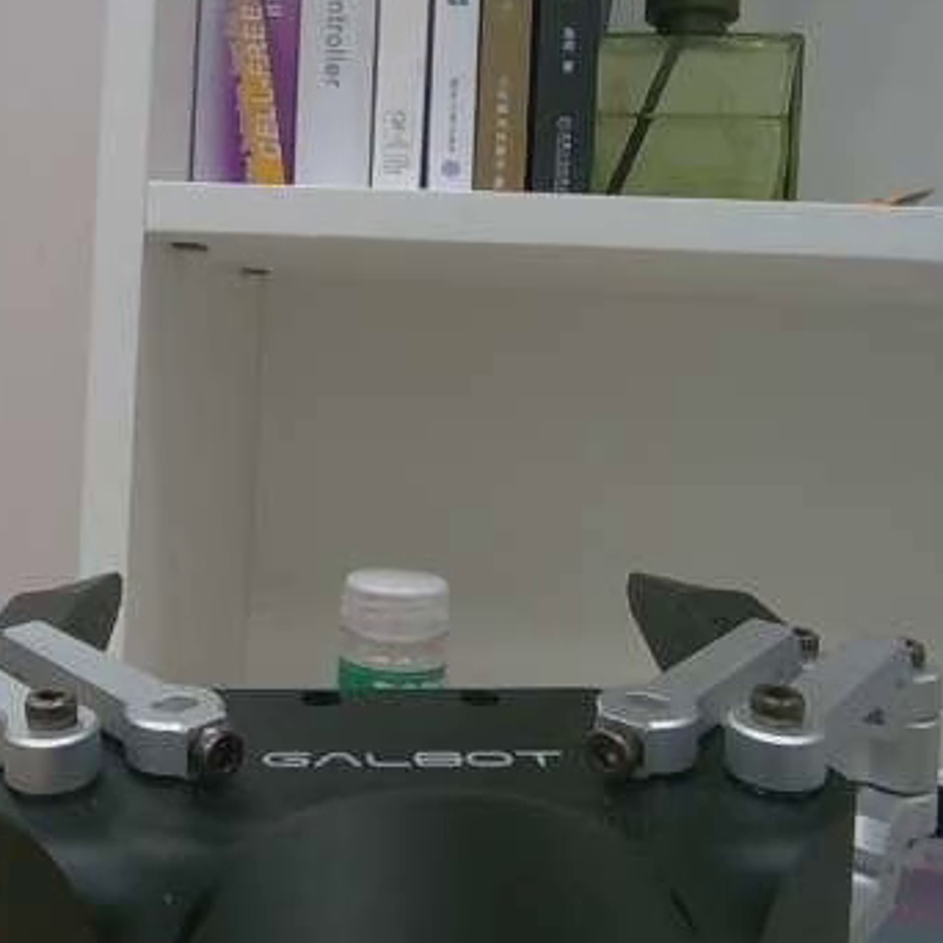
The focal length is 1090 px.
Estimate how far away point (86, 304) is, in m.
0.65
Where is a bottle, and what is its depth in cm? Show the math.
Location: (392, 607)
Edge pixels: (343, 630), (448, 630)
Size in the image = 448 - 343 = 105 px
Actual size ~ 3.9 cm
Depth = focal length * actual size / size in the image = 1090 * 3.9 / 105 = 40.5 cm
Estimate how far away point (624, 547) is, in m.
0.59
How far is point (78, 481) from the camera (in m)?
0.65
